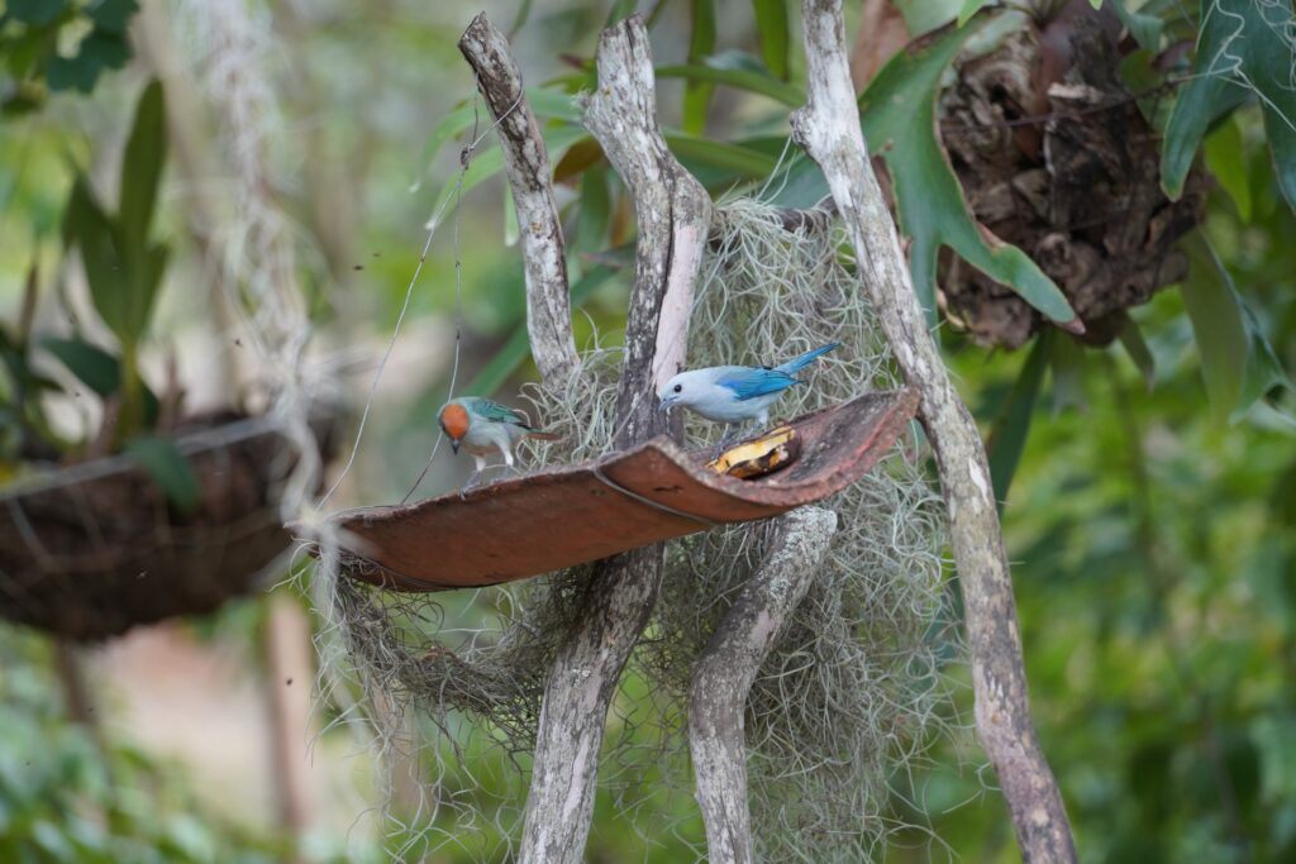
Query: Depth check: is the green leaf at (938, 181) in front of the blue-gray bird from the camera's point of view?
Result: No.
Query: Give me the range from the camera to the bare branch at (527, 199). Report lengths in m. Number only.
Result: 1.6
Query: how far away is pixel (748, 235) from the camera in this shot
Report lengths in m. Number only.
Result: 1.7
